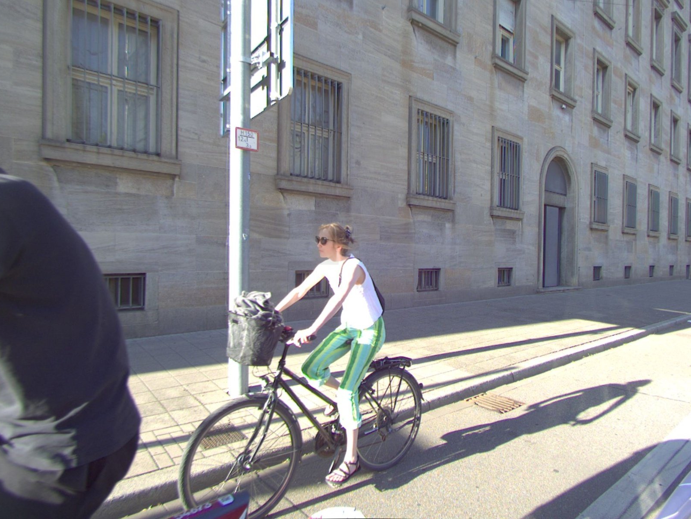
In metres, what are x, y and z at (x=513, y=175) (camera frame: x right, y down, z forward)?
(5.10, -2.44, 12.75)

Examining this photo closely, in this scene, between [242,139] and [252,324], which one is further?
[252,324]

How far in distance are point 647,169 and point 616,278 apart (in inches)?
235

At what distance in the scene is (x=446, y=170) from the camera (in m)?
10.6

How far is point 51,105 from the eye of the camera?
1.03m

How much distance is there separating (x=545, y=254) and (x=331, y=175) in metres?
8.55

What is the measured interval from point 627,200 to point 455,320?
14336 mm

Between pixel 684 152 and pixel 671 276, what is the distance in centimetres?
684

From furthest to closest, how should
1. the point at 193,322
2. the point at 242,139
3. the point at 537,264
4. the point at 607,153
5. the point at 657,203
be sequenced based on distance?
the point at 657,203, the point at 607,153, the point at 537,264, the point at 193,322, the point at 242,139

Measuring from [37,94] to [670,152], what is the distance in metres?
27.5

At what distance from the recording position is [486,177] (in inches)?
457

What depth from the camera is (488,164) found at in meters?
11.6

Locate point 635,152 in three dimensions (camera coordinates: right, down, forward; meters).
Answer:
(12.86, -4.54, 18.43)

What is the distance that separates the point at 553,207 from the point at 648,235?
8.79m

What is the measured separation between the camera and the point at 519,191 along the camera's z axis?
12.6 metres

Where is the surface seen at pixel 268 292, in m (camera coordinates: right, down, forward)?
(-0.46, 0.19, 2.59)

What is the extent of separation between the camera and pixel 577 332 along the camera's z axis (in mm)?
7594

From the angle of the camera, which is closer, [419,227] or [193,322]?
[193,322]

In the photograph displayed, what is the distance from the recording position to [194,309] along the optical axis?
6.83 meters

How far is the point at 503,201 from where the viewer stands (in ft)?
39.2

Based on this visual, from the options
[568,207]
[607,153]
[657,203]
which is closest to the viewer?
[568,207]

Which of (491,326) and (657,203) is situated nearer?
(491,326)

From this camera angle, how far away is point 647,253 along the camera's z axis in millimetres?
19644
